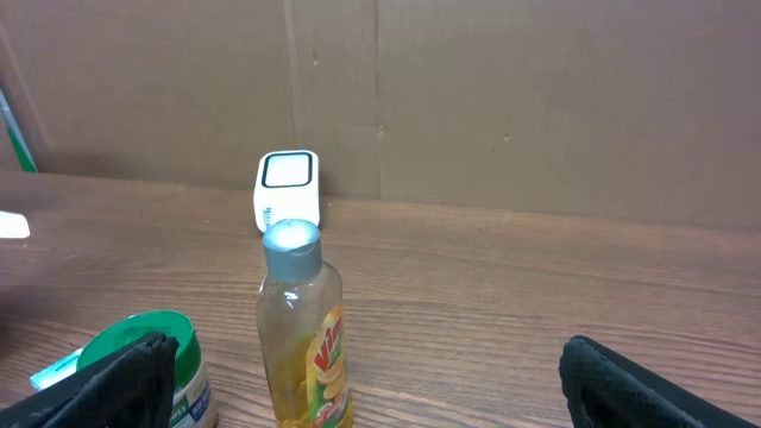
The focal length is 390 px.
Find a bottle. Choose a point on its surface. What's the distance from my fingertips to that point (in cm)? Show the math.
Where the fingertips would meet: at (376, 353), depth ≈ 9.5 cm
Bottle: at (301, 333), depth ≈ 21.4 cm
Forward = object depth − fingertip depth = 21.4 − 9.5 = 11.9 cm
Right of the fingertips ≈ -4.2 cm
Down from the fingertips ≈ 3.3 cm
Straight-line distance = √(forward² + right² + down²) = √(11.9² + (-4.2)² + 3.3²) = 13.0 cm
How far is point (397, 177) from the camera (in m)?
0.638
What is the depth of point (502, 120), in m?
0.553
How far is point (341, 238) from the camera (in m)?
0.540
